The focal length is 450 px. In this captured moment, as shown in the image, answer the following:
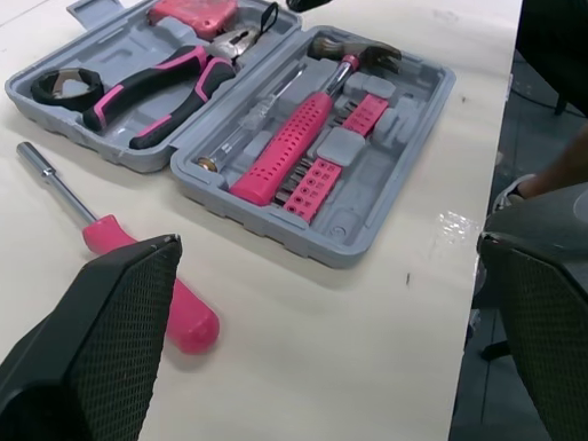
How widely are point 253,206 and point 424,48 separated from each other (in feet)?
0.801

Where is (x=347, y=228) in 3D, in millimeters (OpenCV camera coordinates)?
(27, 4, 238)

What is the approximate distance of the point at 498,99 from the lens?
1.114 ft

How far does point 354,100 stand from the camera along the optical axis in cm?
30.8

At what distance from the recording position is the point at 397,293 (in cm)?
22.5

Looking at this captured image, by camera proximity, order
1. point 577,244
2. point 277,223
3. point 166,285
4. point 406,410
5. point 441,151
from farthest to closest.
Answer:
point 577,244, point 441,151, point 277,223, point 406,410, point 166,285

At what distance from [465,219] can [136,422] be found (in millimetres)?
223

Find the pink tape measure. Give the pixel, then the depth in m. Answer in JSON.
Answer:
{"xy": [198, 7], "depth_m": 0.351}

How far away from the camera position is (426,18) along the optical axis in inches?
16.24

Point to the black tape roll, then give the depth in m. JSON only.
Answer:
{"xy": [63, 84], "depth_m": 0.292}

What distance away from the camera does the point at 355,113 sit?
0.287 metres

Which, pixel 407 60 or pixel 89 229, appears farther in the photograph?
pixel 407 60

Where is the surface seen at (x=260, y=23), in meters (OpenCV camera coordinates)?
(-0.029, -0.165, 0.371)

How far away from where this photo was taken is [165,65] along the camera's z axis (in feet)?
0.973

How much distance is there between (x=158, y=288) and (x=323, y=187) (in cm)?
16.2

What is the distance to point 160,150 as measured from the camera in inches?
9.80

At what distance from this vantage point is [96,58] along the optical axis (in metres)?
0.311

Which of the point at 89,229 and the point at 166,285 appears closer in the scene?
the point at 166,285

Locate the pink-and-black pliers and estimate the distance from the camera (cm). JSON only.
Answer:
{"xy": [137, 84], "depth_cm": 28.3}

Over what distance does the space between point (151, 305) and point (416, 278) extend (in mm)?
172

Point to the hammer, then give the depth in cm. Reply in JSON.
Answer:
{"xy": [298, 134], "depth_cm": 26.2}
